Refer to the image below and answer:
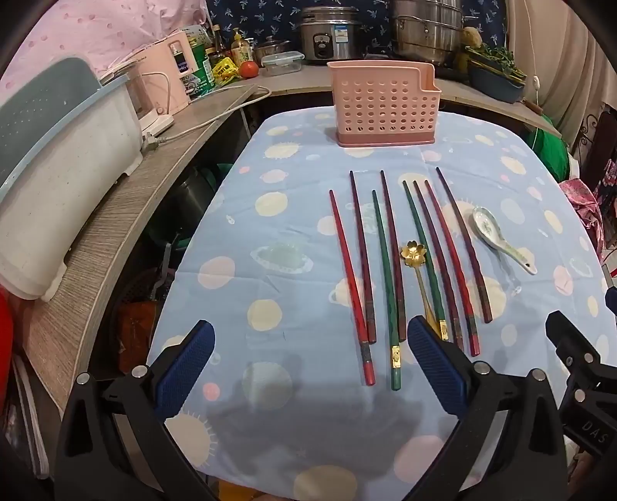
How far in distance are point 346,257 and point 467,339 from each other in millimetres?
155

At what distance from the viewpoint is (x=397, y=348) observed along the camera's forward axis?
0.19 meters

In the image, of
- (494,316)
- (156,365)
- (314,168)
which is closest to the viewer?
(156,365)

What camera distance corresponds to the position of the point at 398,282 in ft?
0.73

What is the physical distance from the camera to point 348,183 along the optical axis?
0.32 metres

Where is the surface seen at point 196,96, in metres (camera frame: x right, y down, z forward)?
(-0.384, -0.523, 0.616)

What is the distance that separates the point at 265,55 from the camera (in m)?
0.77

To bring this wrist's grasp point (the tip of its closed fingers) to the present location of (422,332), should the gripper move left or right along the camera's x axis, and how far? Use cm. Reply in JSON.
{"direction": "right", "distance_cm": 5.0}

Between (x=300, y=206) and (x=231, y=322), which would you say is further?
(x=300, y=206)

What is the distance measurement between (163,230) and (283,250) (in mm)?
437

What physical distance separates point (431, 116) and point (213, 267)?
417 mm

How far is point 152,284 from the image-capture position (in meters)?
0.51

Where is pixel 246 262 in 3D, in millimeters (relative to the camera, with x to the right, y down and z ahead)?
(-72, 14, 266)

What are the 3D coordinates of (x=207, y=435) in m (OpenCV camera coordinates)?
(-0.095, 0.174, 0.156)

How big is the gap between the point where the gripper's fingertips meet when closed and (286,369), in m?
0.10

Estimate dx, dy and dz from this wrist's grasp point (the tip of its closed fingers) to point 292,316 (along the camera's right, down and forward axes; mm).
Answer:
(-16, 29, 91)

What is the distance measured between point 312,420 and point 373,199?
0.26 m

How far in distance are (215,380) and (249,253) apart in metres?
0.15

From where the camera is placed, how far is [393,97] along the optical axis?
30.1cm

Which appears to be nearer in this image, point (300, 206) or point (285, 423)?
point (285, 423)

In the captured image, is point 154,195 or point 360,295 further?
point 154,195

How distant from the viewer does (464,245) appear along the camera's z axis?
23.6 centimetres

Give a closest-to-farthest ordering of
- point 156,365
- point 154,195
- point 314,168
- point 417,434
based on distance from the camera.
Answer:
point 156,365, point 417,434, point 154,195, point 314,168

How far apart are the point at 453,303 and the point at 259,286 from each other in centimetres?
20.0

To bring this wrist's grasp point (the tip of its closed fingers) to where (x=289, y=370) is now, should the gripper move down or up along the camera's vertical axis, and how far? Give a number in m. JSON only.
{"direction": "down", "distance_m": 0.072}

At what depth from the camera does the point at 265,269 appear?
0.26m

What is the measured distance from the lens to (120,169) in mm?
299
